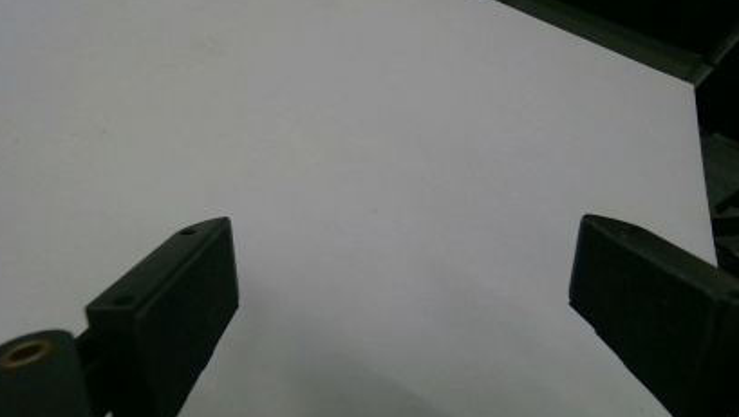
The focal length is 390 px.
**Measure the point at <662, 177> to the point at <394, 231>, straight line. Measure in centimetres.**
Around 20.1 cm.

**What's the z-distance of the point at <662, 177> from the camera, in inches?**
Roughly 10.1 in from the viewpoint.

